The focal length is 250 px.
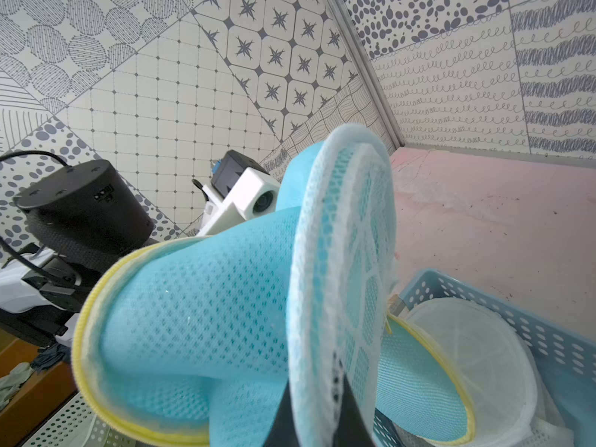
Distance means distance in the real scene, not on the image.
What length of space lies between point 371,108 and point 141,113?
0.642m

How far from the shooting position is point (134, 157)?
61.7 centimetres

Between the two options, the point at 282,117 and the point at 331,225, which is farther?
the point at 282,117

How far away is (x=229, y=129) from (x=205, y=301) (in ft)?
2.127

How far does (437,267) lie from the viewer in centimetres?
45.6

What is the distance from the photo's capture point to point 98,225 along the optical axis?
0.631ft

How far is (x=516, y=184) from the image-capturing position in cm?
46.3

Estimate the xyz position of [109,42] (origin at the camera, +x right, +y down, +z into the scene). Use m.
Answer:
(-0.390, -0.352, 0.542)

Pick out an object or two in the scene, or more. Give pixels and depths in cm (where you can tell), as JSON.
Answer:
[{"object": "laundry bag", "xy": [200, 309], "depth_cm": 9.1}, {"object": "white mesh bag", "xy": [474, 348]}]

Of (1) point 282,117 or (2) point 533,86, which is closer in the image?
(2) point 533,86

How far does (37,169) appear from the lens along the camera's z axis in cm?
56.7

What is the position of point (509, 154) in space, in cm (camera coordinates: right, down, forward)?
(48.2, -14.6, 53.5)

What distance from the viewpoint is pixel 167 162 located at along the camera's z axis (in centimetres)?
64.4

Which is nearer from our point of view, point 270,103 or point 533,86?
point 533,86

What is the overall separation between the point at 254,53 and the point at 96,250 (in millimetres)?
613

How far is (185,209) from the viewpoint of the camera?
0.691 metres

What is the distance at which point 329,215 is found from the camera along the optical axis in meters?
0.079

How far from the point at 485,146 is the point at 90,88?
2.967 ft
